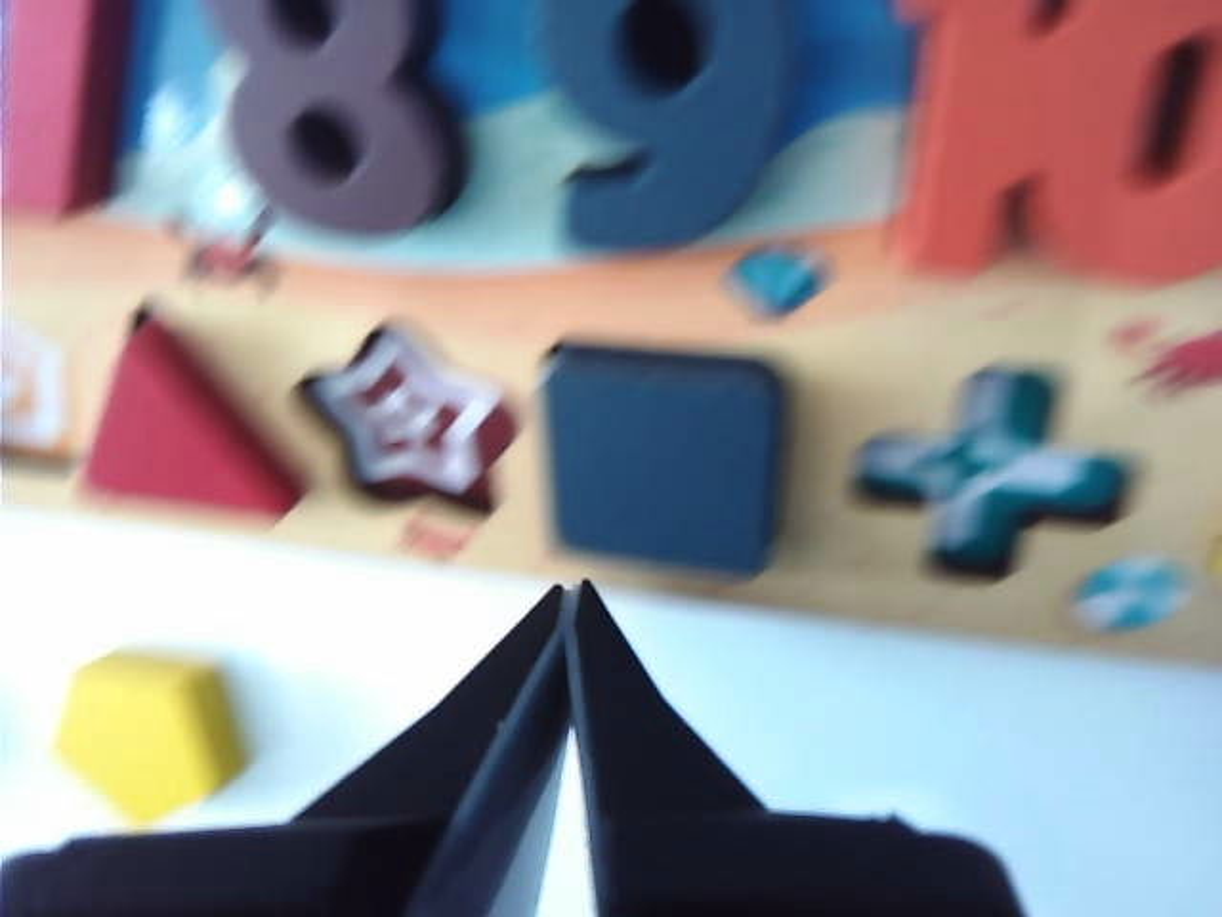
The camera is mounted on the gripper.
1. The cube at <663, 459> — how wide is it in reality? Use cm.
3.5 centimetres.
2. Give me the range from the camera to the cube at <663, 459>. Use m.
0.126 metres.
